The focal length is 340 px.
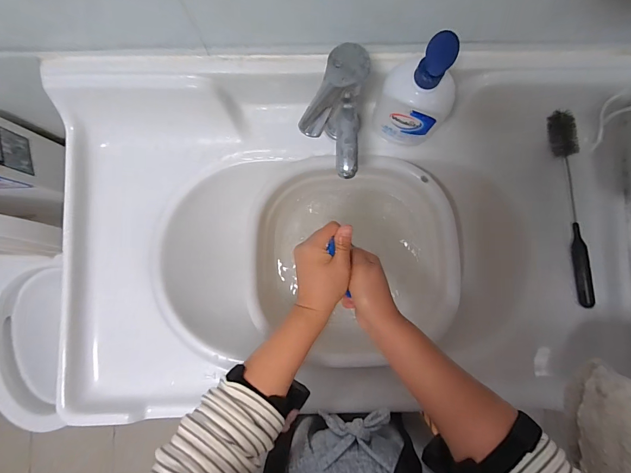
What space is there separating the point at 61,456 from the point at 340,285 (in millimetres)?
1571

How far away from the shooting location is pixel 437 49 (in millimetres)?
340

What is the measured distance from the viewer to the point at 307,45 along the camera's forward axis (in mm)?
431

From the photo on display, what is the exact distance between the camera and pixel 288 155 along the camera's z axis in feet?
1.798

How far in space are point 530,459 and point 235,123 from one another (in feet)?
1.760

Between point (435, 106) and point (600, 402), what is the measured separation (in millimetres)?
392

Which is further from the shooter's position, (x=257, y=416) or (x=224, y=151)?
(x=224, y=151)

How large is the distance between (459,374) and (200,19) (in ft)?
1.558

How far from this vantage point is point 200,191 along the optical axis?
0.546 meters

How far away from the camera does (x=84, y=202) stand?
1.689ft

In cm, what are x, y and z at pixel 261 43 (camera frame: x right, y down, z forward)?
(-6.8, -24.6, 43.6)

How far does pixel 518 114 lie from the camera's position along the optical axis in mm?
511

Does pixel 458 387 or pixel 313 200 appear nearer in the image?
pixel 458 387

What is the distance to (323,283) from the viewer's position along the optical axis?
36.8 centimetres

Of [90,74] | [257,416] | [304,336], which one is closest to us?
[257,416]

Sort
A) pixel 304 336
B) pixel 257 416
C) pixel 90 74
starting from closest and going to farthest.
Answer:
pixel 257 416, pixel 304 336, pixel 90 74

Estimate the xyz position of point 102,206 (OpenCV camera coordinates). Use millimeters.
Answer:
(-320, -45, 523)

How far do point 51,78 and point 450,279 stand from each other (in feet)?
2.044

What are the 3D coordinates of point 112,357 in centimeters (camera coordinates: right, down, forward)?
(-29.4, 17.6, 50.3)

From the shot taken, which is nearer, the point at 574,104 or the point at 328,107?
the point at 328,107

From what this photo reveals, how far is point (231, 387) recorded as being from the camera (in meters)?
0.336

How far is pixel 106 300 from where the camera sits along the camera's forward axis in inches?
20.34

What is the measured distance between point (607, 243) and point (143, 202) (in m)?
0.709
